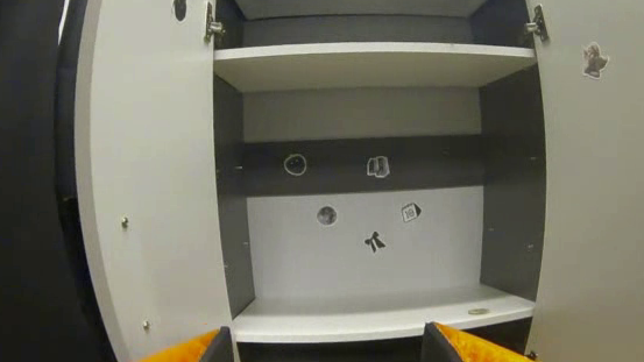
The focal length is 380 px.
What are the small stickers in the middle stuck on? The cabinet's back panel
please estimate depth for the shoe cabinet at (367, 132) 29.4 inches
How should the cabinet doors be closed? Swing each door gently on its hinges, keeping the gripper clear of the edges.
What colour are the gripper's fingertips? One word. Orange
